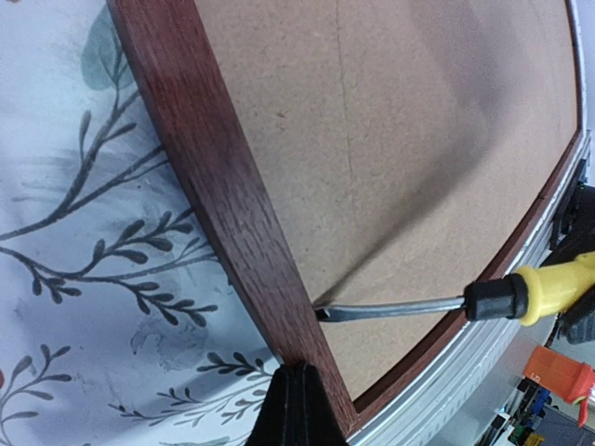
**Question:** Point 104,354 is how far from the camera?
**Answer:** 0.072 metres

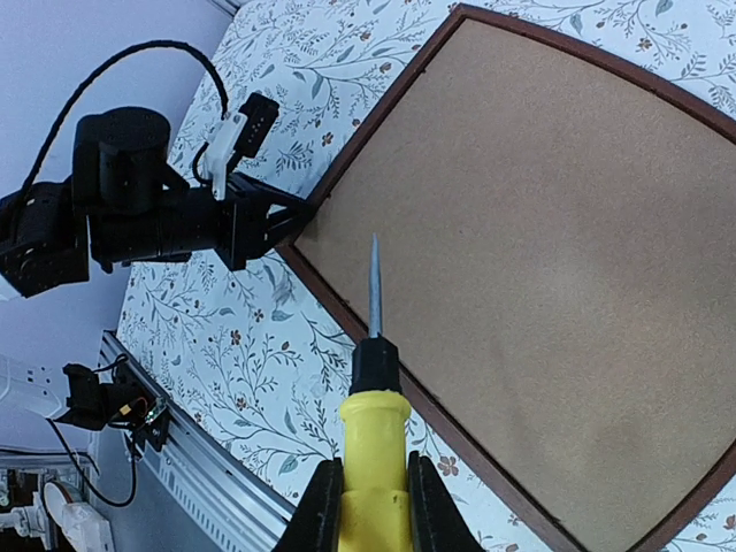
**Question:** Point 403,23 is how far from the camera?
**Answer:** 0.397 metres

